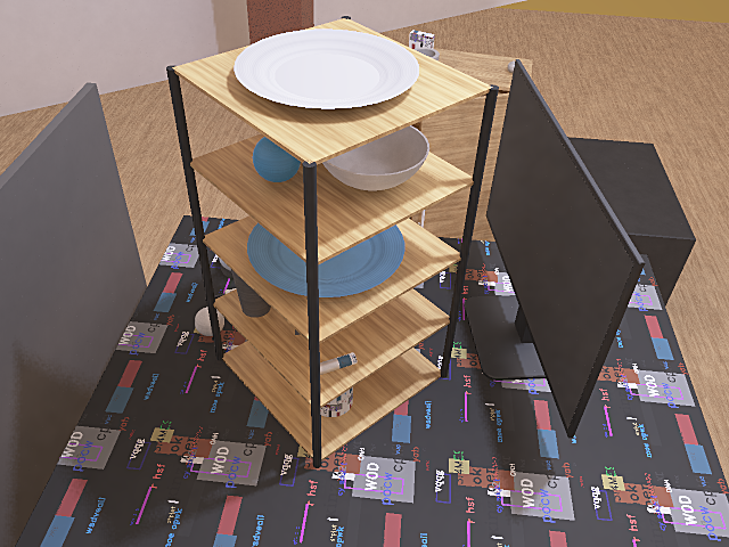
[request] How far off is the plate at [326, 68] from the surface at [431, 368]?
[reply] 0.606 meters
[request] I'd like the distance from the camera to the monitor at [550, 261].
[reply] 1.096 meters
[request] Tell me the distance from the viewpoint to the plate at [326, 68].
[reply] 0.874 meters
